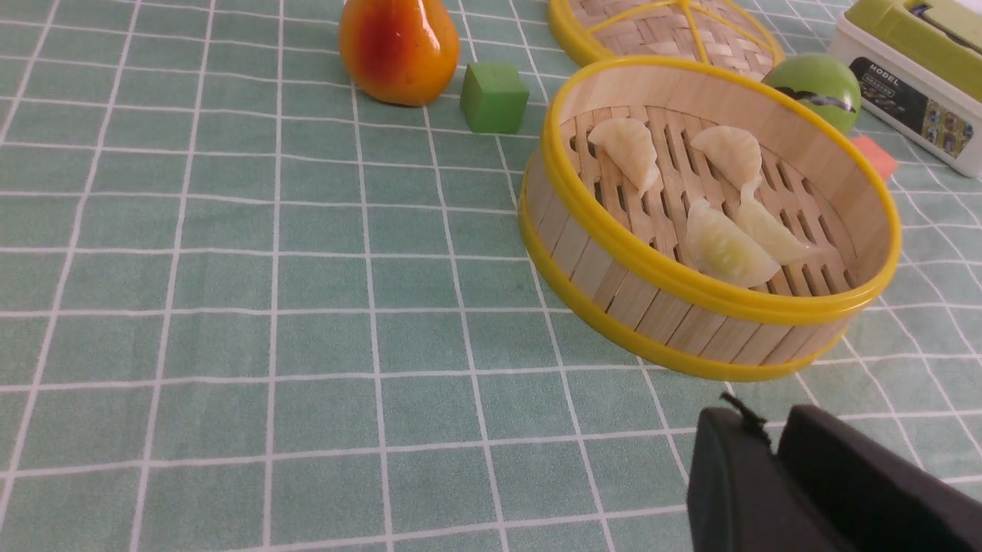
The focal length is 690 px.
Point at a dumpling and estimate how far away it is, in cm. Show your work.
Position in the image: (622, 135)
Opposite edges: (605, 120), (660, 179)
Apparent span = √((660 - 605)² + (179 - 120)²) = 81 px
Real span ≈ 5.1 cm
Distance = focal length × real span / apparent span = 690 × 5.1 / 81 = 43.4 cm
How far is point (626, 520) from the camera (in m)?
0.324
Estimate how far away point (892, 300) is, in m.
0.502
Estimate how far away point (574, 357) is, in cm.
37.7
